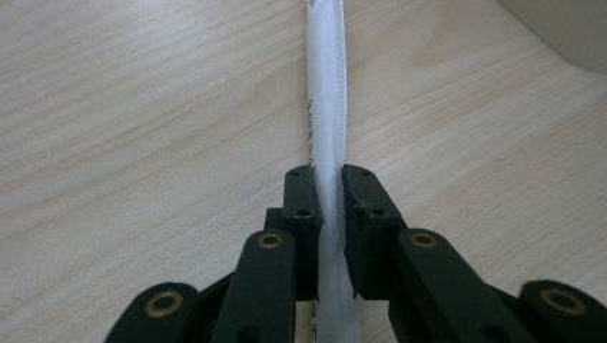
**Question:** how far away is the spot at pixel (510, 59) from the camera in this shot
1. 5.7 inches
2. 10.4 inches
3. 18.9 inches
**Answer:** 1

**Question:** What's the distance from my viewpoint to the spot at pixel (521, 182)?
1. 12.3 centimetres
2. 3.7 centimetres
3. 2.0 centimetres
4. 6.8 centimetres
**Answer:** 1

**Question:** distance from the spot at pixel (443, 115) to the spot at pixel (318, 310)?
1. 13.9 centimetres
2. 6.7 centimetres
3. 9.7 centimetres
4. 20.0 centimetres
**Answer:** 3

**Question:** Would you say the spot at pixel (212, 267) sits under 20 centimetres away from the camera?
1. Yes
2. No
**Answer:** 1

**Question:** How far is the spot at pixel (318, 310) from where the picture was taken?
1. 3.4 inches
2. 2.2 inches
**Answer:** 1

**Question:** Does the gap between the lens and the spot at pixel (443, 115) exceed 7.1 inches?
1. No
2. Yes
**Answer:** 1

